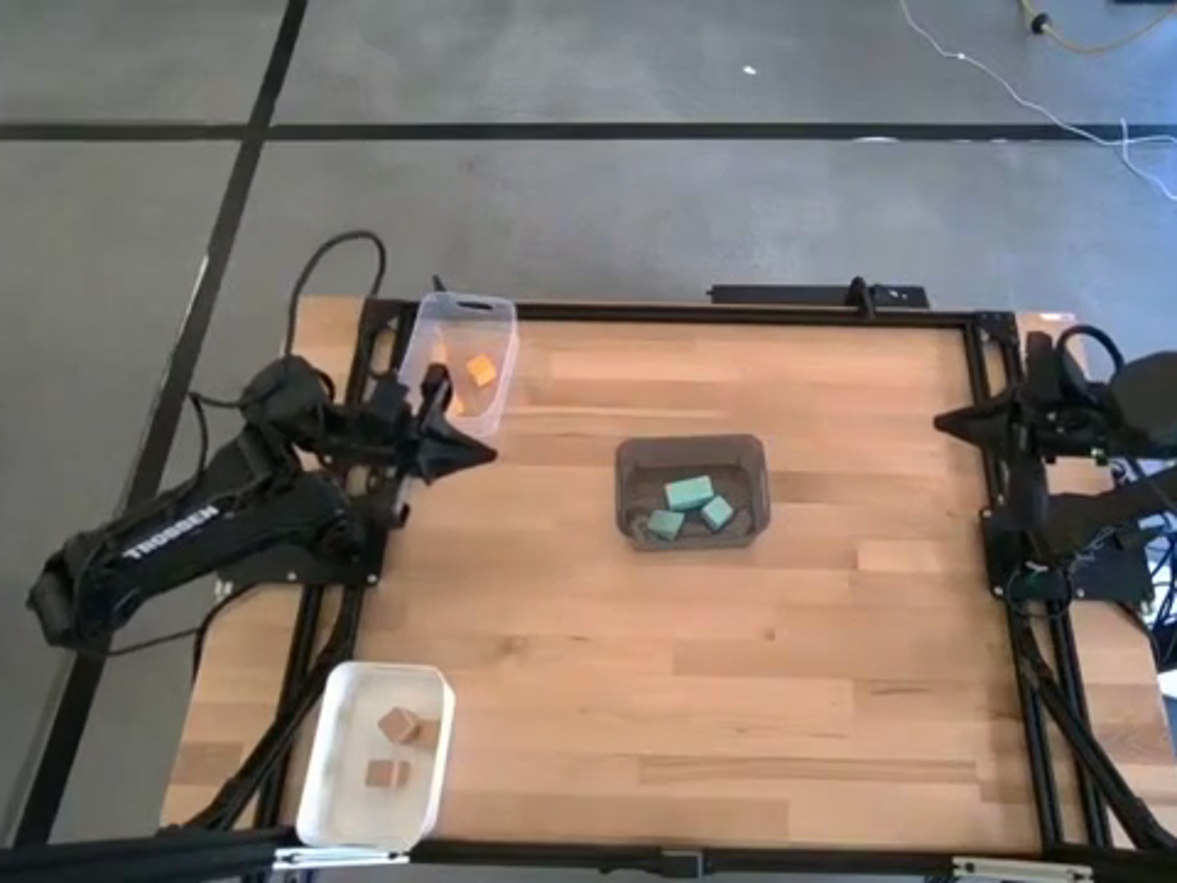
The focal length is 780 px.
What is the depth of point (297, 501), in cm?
90.8
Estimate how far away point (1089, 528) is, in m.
0.895
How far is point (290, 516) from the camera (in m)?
0.907
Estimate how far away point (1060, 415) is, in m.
0.614
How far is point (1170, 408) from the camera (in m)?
0.561
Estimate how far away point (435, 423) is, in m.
0.814
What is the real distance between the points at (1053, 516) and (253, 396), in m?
0.870
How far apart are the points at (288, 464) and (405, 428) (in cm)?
11.9
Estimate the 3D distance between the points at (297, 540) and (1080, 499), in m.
0.918
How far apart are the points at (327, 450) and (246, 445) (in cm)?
7.7
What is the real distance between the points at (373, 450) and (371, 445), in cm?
1.5
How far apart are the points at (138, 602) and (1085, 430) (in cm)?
95.3
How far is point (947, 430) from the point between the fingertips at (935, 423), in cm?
1.5
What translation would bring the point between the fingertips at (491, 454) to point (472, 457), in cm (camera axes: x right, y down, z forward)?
-1.9, 0.2, -0.6
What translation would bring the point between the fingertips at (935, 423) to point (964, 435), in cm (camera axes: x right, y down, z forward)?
2.1, 1.2, -2.0
